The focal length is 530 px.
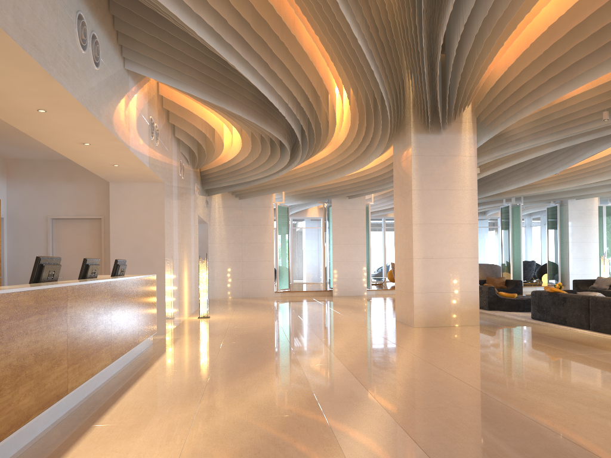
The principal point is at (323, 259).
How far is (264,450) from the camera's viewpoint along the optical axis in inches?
132

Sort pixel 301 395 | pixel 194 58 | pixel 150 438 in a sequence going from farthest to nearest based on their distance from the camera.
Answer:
pixel 194 58, pixel 301 395, pixel 150 438

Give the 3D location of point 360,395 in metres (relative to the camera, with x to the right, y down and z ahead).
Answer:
(0.32, 1.21, 4.71)

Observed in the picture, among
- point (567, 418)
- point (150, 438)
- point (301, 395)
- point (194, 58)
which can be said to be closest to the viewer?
point (150, 438)

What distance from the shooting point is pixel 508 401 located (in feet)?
14.6

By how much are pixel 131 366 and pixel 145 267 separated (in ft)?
10.1

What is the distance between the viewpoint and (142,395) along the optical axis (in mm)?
4839

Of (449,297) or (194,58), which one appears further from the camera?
(449,297)

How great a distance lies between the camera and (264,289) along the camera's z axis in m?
19.0

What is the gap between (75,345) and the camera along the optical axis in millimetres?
4384

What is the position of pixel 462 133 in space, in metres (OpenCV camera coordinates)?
(2.55, -2.31, 9.74)

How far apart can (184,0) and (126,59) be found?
175cm

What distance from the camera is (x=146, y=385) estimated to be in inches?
206

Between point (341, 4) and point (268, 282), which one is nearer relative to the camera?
point (341, 4)

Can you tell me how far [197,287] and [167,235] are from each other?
5.26 meters

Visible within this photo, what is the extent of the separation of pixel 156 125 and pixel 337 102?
15.3ft

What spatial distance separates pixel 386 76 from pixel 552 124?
4.22m

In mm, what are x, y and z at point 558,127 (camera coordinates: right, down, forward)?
(4356, -2441, 9810)

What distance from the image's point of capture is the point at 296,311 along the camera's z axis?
43.1ft

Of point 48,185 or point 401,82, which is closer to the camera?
point 401,82

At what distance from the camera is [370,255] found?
64.2 ft

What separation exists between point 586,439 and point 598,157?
12821mm

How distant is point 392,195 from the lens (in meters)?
20.5
